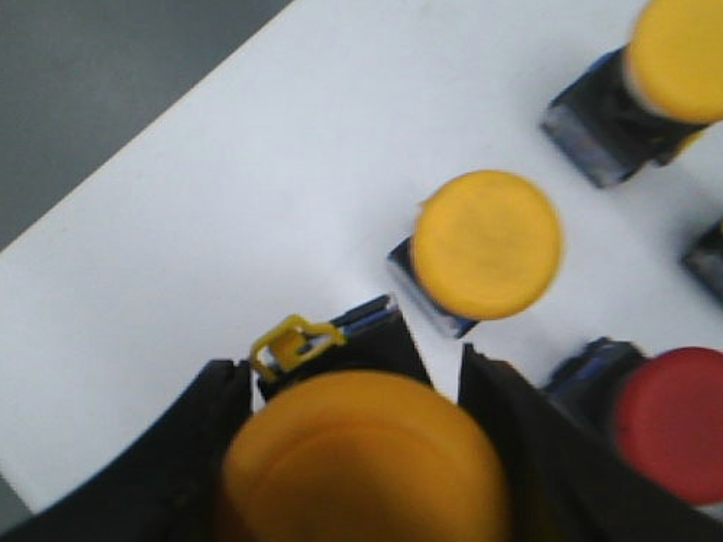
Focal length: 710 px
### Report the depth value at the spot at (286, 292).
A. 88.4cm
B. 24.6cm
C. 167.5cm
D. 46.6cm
B. 24.6cm

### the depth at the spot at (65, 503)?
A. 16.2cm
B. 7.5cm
B. 7.5cm

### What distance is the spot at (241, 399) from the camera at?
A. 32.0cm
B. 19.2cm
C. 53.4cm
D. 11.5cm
D. 11.5cm

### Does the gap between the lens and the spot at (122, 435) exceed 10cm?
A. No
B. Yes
B. Yes

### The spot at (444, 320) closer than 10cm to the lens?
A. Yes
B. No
B. No

